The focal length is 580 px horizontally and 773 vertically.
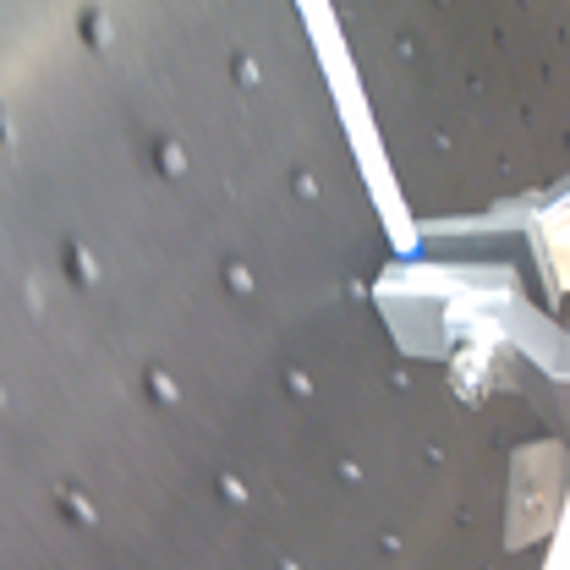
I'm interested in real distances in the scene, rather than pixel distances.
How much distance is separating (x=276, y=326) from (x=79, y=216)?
4.8 centimetres

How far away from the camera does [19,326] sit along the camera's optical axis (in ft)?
0.314

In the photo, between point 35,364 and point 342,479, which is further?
point 342,479

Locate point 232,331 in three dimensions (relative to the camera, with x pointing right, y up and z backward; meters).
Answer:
(-0.011, -0.007, -0.123)

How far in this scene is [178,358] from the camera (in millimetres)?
115

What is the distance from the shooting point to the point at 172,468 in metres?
0.114

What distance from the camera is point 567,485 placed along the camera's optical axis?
206 mm

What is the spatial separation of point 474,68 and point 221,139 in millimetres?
98

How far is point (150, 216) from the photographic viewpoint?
4.39 inches

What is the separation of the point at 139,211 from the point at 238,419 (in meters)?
0.040

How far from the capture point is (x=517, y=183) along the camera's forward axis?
192 millimetres

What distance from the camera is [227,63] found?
0.399 ft

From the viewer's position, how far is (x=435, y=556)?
165 millimetres

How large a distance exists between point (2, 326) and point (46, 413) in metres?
0.015

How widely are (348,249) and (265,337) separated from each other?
0.029 meters

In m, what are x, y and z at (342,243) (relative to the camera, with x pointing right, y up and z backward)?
(0.014, 0.008, -0.141)

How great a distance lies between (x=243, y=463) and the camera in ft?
0.408

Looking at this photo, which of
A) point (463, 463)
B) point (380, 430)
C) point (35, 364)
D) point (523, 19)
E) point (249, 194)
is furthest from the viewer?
point (523, 19)

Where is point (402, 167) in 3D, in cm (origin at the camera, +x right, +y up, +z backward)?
(3.2, 2.4, -15.5)

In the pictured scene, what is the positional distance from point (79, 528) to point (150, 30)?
75 millimetres

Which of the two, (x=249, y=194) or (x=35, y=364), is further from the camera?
(x=249, y=194)

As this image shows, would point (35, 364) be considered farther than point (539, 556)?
No

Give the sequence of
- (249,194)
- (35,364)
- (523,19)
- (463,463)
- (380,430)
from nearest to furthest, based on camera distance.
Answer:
(35,364)
(249,194)
(380,430)
(463,463)
(523,19)
